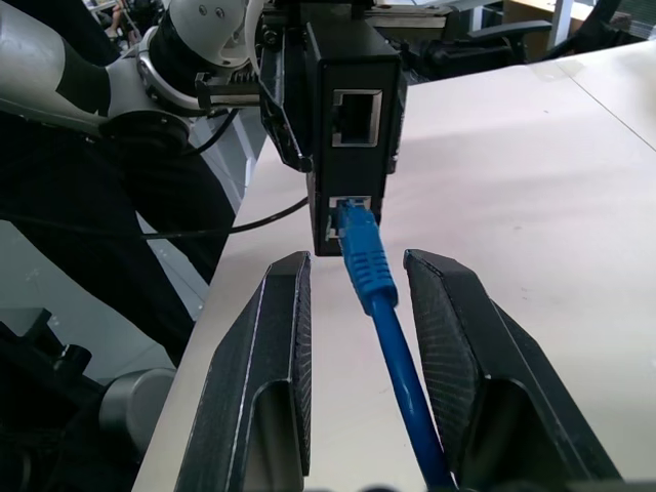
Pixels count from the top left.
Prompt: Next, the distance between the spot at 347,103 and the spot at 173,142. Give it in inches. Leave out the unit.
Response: 9.2

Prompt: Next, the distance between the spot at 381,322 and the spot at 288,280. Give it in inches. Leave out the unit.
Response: 0.9

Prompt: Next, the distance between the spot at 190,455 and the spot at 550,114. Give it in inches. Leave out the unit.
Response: 19.7

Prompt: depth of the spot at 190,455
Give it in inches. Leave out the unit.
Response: 2.2

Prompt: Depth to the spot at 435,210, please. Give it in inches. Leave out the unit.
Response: 13.5

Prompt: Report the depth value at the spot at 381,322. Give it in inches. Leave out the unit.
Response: 3.3

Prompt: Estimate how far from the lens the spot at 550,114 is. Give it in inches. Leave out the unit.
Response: 17.2

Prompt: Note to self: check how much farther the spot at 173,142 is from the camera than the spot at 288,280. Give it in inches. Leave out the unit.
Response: 9.0

